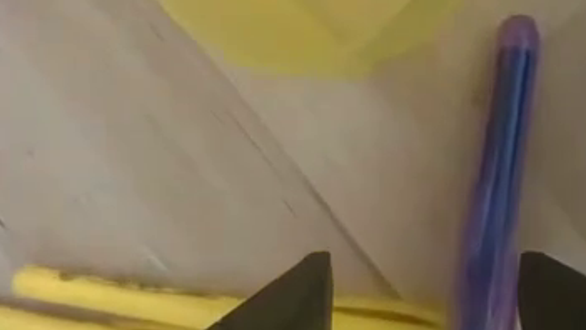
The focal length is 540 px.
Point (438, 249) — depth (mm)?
136 mm
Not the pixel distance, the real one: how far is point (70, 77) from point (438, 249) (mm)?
116 mm
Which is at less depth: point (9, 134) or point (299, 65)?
Point (299, 65)
